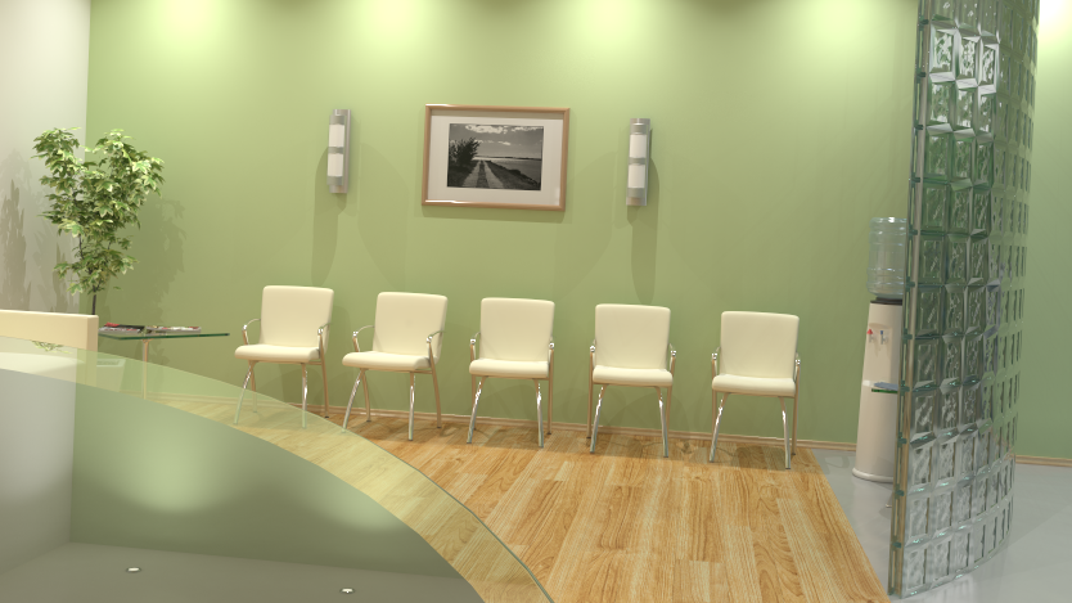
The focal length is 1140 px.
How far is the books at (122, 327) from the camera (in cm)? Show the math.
Edges: (101, 327), (144, 327)
Physical size: about 26.9 cm
Size in the image = 144 - 101 = 43 px
Distance = focal length * physical size / size in the image = 1140 * 26.9 / 43 = 713.2 cm
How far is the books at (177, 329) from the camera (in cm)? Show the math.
Edges: (147, 329), (201, 329)
Physical size: about 34.0 cm
Size in the image = 201 - 147 = 54 px
Distance = focal length * physical size / size in the image = 1140 * 34.0 / 54 = 717.8 cm
